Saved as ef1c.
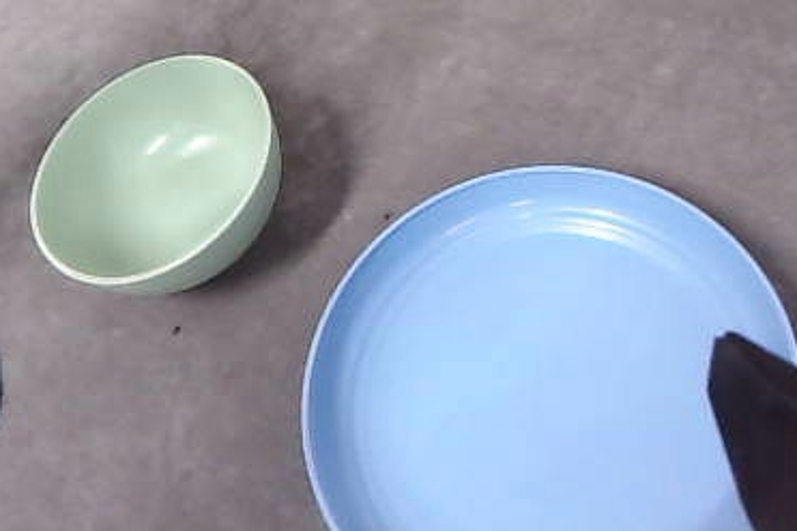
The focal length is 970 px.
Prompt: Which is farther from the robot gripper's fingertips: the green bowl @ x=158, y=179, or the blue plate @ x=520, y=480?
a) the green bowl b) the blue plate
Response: a)

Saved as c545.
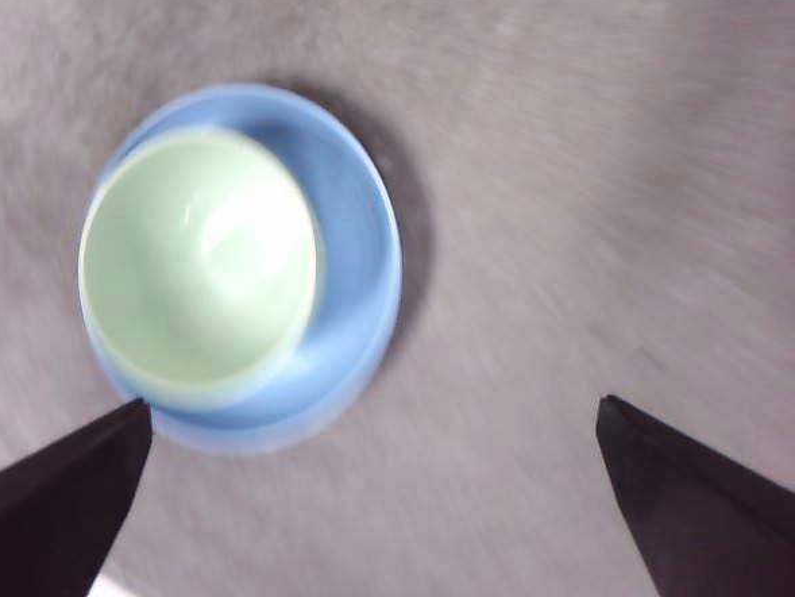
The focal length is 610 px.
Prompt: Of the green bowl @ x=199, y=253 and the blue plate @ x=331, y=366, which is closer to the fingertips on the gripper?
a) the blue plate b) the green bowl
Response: a)

